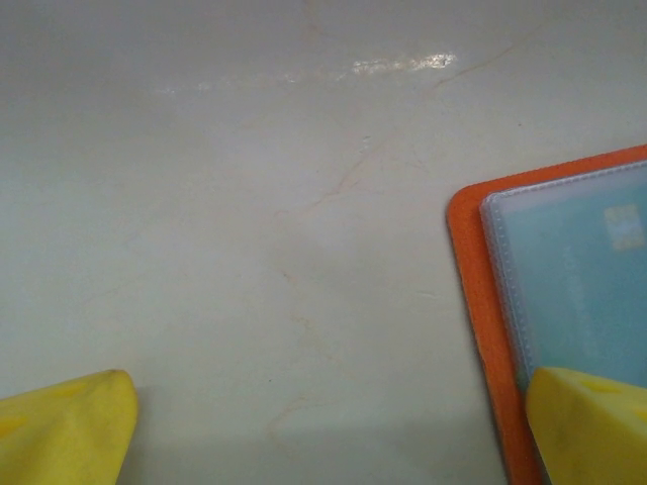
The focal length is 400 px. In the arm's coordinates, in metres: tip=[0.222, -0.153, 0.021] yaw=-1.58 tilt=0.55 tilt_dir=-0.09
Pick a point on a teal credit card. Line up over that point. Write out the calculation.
Teal credit card: pixel (567, 241)
Where the gripper would land: (329, 381)
Offset right in the picture ≈ 0.062 m
Offset up in the picture ≈ 0.035 m
Picture right, in the arm's axes = (cos(yaw), sin(yaw)) = (cos(-1.58), sin(-1.58)) = (-0.009, -1.000)
Picture up, in the arm's axes = (-sin(yaw), cos(yaw)) = (1.000, -0.009)
Move = offset right · picture right + offset up · picture up = 0.062 · (-0.009, -1.000) + 0.035 · (1.000, -0.009) = (0.034, -0.062) m
Goal = tip + move = (0.222, -0.153) + (0.034, -0.062) = (0.256, -0.215) m
Distance to move = √(0.034² + (-0.062)²) = 0.071 m
Lined up already (within 0.02 m)? 0.071 ≥ 0.02, so no
